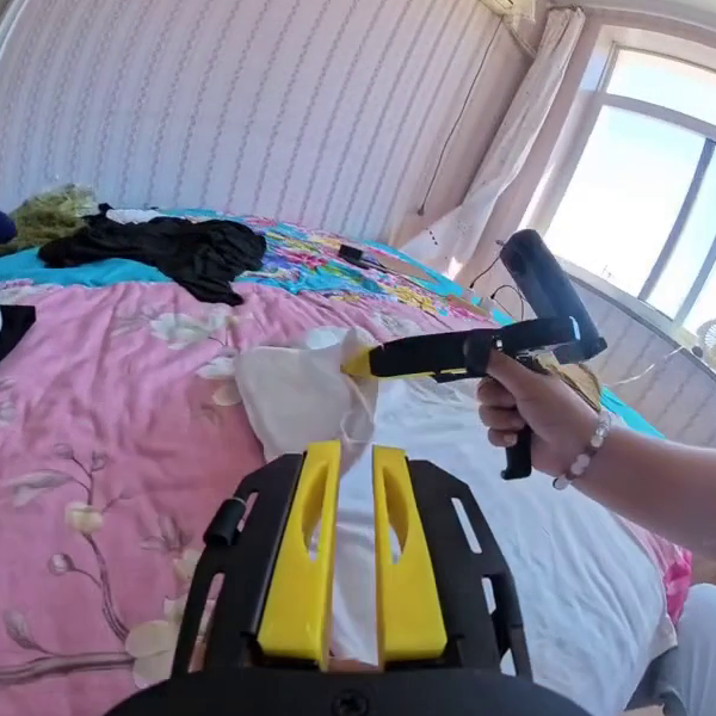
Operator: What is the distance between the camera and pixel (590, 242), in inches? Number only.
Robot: 68.3
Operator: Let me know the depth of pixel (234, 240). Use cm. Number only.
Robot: 85.2
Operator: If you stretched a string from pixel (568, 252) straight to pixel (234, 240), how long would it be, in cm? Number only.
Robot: 193.1
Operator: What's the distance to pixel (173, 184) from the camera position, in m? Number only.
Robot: 1.413
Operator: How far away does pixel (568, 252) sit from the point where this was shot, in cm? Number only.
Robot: 184.9
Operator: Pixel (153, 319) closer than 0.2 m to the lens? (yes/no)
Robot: no
